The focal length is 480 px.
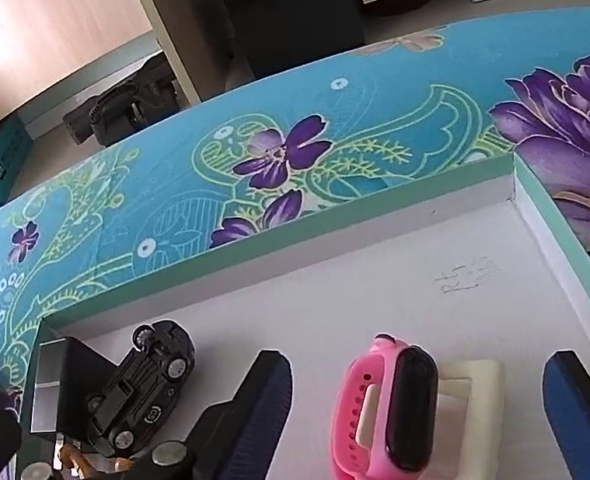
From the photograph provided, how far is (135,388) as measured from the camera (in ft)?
0.70

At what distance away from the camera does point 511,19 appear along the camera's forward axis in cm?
32.4

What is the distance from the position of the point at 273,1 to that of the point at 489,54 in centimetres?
96.8

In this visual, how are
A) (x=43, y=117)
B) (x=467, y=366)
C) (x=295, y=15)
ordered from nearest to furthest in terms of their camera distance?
(x=467, y=366) < (x=295, y=15) < (x=43, y=117)

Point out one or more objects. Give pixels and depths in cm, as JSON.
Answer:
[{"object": "white tray", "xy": [338, 278], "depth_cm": 23.7}, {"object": "pink watch", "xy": [389, 425], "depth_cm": 13.5}, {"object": "cream block", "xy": [474, 429], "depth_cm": 13.8}, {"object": "black toy car", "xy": [144, 387], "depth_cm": 21.2}]

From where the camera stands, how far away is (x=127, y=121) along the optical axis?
1206 millimetres

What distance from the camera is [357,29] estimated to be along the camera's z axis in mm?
1187

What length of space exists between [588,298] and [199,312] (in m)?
0.20

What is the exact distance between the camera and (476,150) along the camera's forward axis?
253 mm

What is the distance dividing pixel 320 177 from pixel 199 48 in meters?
0.96

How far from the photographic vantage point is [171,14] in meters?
0.94

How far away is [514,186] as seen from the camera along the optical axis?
0.719ft

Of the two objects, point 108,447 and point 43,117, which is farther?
point 43,117

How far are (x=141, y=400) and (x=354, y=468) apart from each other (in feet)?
0.35

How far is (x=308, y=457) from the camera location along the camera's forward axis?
18.5cm

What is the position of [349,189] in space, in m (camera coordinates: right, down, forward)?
(0.031, -0.029, 0.273)

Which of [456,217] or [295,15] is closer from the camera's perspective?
[456,217]

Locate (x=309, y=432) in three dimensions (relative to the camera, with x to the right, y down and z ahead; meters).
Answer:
(0.003, 0.081, 0.192)
